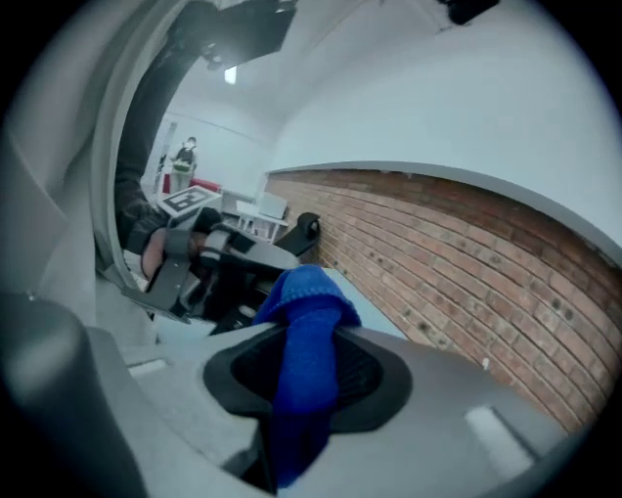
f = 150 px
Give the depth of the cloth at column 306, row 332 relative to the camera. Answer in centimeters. 8.7 cm.
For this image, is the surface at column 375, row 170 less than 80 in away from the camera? Yes.
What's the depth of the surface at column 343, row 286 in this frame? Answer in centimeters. 79.3 cm.
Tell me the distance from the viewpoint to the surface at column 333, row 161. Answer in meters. 0.994 m.
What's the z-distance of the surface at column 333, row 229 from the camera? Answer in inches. 42.6 in.
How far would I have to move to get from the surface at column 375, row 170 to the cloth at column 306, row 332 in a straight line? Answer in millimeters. 1016 mm.
